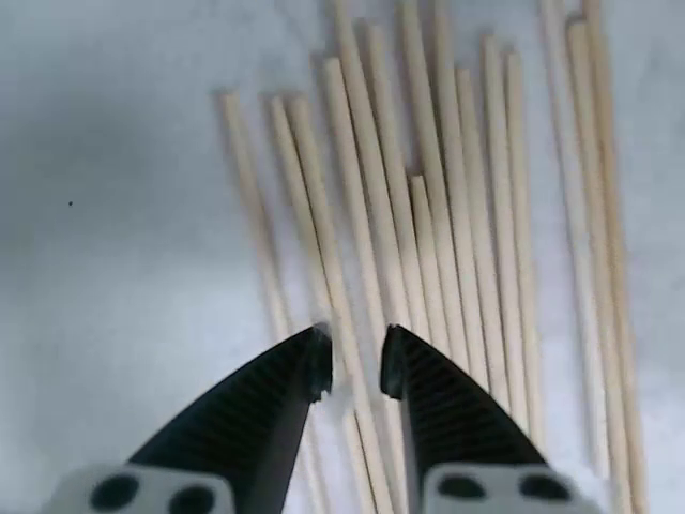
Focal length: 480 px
closest to cam between point (661, 378) and point (140, 30)?

Point (140, 30)

Where along the depth axis is point (154, 304), counting from the camera?

Around 152mm

Depth comparison between point (422, 151) and point (563, 392): which is farther?

Point (563, 392)

How far away does point (93, 94) sit from the point where this was shot?

Around 136mm

From this vantage point, how far off is point (664, 117)?

Around 153mm

Taking depth into account, what's the distance between point (140, 30) and point (422, 151)?

Around 87mm

Estimate the distance that separates point (661, 378) and point (664, 117).

Around 93mm

